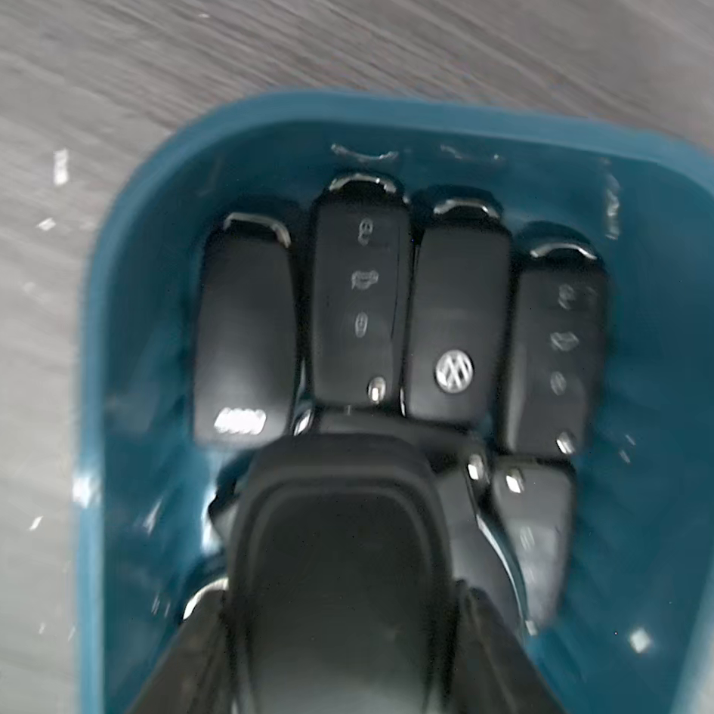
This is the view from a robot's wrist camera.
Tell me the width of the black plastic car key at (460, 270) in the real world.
3.1 centimetres.

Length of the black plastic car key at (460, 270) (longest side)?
5.9 centimetres.

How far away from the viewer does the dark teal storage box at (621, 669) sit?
15.3 centimetres.

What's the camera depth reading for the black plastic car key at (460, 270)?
15.5 centimetres.

